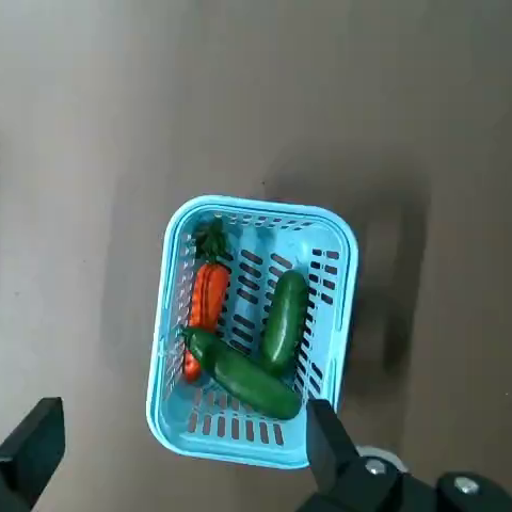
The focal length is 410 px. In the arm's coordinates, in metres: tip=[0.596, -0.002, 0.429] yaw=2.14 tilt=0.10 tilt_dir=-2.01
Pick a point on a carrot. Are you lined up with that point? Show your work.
Carrot: pixel (207, 298)
Going straight down, the gripper lands at: (221, 290)
Gap right in the image ≈ -0.018 m
Gap up in the image ≈ -0.009 m
Image right, in the arm's axes = (cos(yaw), sin(yaw)) = (cos(2.14), sin(2.14)) = (-0.539, 0.842)
Image up, in the arm's axes = (-sin(yaw), cos(yaw)) = (-0.842, -0.539)
Move = gap right × image right + gap up × image up = -0.018 × (-0.539, 0.842) + (-0.009) × (-0.842, -0.539) = (0.017, -0.010) m
Goal = tip + move = (0.596, -0.002) + (0.017, -0.010) = (0.613, -0.012) m
Length of the move = √(0.017² + (-0.010)²) = 0.01972 m
Lined up (within 0.02 m)? 0.01972 < 0.02, so yes
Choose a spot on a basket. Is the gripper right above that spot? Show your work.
Basket: pixel (257, 208)
Going straight down, the gripper lands at: (221, 290)
Gap right in the image ≈ 0.041 m
Gap up in the image ≈ 0.097 m
Image right, in the arm's axes = (cos(yaw), sin(yaw)) = (cos(2.14), sin(2.14)) = (-0.539, 0.842)
Image up, in the arm's axes = (-sin(yaw), cos(yaw)) = (-0.842, -0.539)
Move = gap right × image right + gap up × image up = 0.041 × (-0.539, 0.842) + 0.097 × (-0.842, -0.539) = (-0.104, -0.018) m
Goal = tip + move = (0.596, -0.002) + (-0.104, -0.018) = (0.492, -0.020) m
Length of the move = √((-0.104)² + (-0.018)²) = 0.106 m
Lined up (within 0.02 m)? 0.106 ≥ 0.02, so no
